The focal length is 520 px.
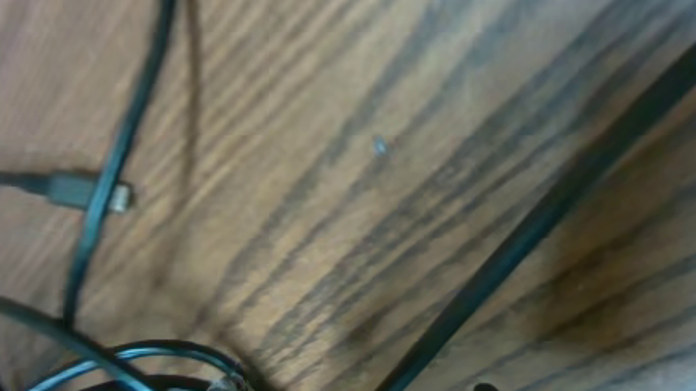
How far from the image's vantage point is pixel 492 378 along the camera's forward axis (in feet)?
0.363

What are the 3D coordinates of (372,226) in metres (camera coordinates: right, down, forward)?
(0.006, 0.007, 0.118)

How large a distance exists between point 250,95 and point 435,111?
0.048m

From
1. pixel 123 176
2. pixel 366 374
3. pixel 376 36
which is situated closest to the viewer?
pixel 376 36

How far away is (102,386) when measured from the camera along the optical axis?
0.607 feet

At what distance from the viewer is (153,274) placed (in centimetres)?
16.4

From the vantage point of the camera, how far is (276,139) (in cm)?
12.7

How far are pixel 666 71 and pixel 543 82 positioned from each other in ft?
0.063

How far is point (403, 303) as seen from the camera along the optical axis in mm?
118

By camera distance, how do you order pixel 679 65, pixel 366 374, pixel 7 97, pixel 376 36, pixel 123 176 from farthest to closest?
1. pixel 7 97
2. pixel 123 176
3. pixel 366 374
4. pixel 376 36
5. pixel 679 65

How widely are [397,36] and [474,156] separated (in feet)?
0.094

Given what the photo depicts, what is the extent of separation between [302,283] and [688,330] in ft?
0.276

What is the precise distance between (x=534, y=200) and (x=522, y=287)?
1.8 centimetres

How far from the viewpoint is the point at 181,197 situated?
0.489ft

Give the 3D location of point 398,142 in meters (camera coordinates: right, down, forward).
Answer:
(0.011, -0.011, 0.110)

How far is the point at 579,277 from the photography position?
0.316 feet

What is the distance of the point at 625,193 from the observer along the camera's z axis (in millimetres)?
89

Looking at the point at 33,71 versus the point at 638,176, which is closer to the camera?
the point at 638,176

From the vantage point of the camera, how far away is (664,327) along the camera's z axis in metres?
0.090

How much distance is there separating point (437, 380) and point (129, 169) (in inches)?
4.21

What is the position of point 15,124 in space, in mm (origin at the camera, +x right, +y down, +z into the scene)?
(-115, -24, 186)

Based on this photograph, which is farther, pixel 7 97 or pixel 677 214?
pixel 7 97

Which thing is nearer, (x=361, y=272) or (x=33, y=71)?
(x=361, y=272)
